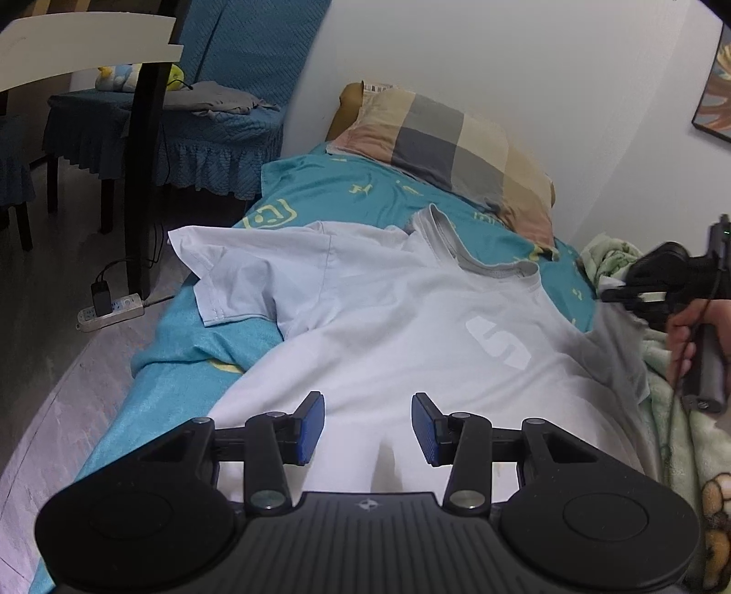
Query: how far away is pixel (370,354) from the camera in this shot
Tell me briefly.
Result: It's about 253 mm away.
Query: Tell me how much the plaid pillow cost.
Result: I can't tell the plaid pillow's price from the photo.
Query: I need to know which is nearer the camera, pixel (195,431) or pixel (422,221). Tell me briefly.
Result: The closer one is pixel (195,431).
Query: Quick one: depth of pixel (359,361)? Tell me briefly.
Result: I'd say 244 mm.
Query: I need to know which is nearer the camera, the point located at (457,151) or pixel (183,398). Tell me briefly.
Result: Pixel (183,398), it seems.
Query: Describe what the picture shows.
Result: A white shirt is spread out on a bed with teal bedding and a plaid pillow, seen past a black gripper in the foreground, while a hand at the right holds another black device near the shirt's sleeve.
